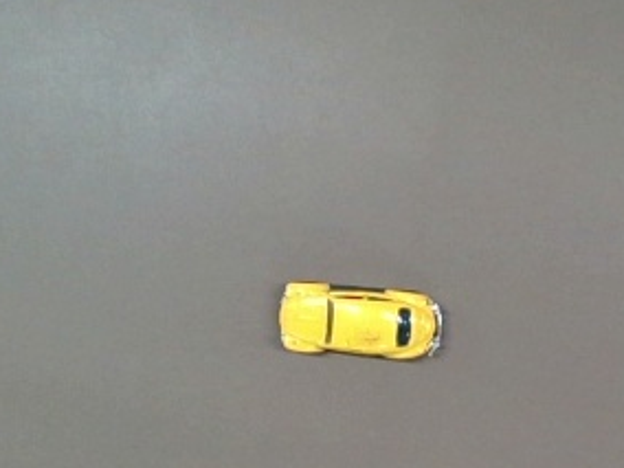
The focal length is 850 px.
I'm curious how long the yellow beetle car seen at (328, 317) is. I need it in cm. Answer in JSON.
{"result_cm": 10.7}

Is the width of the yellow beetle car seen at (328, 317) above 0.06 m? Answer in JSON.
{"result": false}

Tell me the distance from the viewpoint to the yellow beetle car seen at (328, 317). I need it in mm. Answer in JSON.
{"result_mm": 559}

